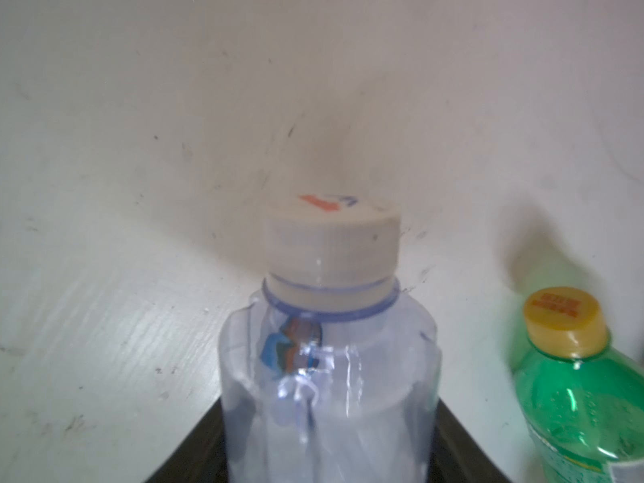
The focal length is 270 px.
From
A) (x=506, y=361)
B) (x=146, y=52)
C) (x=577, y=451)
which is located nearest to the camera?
(x=146, y=52)

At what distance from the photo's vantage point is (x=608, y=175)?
151 mm

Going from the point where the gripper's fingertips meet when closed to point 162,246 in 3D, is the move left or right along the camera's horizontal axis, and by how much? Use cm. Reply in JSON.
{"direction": "left", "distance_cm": 7.1}

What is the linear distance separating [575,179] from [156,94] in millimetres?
213

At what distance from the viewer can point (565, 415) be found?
13.3cm

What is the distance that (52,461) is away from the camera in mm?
131

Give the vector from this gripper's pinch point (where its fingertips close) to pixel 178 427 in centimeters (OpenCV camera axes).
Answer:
(-7.5, 3.8, 4.5)

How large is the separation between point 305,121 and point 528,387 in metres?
0.177

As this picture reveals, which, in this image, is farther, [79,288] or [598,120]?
[598,120]

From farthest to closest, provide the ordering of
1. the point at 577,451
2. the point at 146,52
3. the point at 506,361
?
the point at 506,361 → the point at 577,451 → the point at 146,52

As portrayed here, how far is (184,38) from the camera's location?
0.345 ft

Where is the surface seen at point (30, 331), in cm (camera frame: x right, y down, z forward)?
(-12.3, 3.5, 11.7)

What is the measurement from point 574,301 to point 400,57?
0.134m

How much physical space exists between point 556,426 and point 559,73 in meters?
0.169

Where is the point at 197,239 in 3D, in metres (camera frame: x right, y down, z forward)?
(-0.055, -0.001, 0.120)

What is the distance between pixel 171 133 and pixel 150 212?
31 mm

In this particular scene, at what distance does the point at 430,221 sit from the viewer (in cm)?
13.7

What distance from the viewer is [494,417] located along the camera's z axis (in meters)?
0.177

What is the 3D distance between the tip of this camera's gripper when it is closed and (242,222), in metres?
0.075

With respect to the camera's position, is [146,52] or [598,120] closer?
[146,52]

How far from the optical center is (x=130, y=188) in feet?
0.367

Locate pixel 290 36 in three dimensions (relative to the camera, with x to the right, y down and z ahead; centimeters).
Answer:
(-1.3, -7.9, 11.1)

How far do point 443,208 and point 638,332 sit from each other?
0.182 m

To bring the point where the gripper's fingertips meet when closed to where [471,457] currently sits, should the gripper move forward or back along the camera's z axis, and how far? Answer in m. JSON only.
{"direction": "back", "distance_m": 0.034}

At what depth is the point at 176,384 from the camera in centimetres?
13.4

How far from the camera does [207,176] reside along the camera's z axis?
0.116 metres
